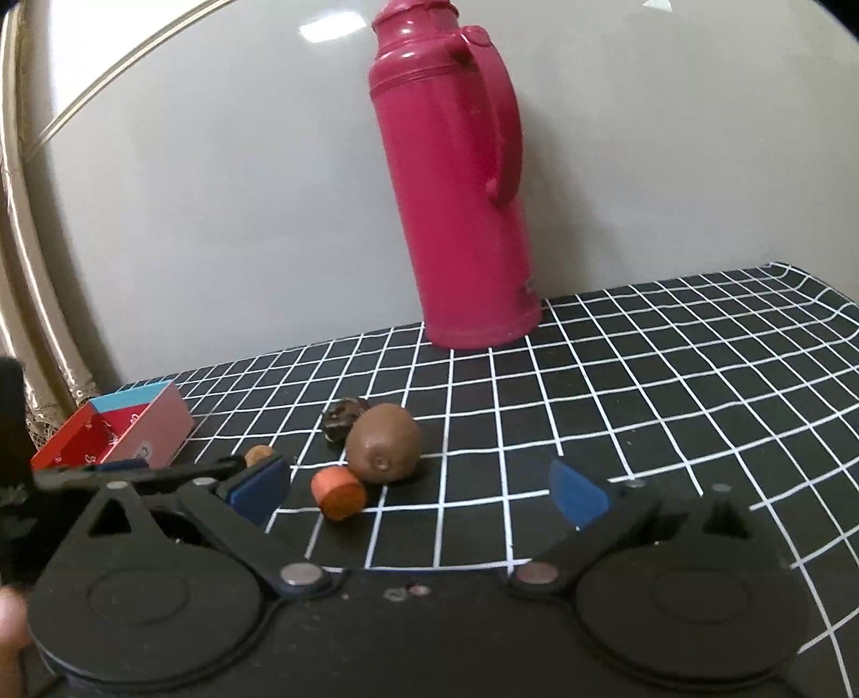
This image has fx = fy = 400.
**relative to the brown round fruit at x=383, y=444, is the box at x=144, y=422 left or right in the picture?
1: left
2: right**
1

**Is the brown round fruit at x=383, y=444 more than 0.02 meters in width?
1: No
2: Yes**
2

